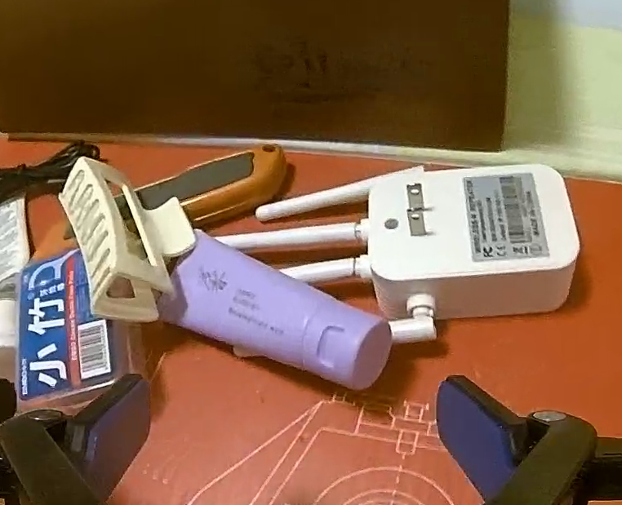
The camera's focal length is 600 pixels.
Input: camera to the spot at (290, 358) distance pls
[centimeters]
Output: 22.7 centimeters.
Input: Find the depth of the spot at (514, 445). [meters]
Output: 0.093 meters.
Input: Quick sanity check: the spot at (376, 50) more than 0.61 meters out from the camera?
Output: No.
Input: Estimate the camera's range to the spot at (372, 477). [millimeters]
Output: 223 millimeters.
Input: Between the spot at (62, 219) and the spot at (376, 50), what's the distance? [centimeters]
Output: 20.3 centimeters.
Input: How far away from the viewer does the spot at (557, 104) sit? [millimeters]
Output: 314 millimeters.
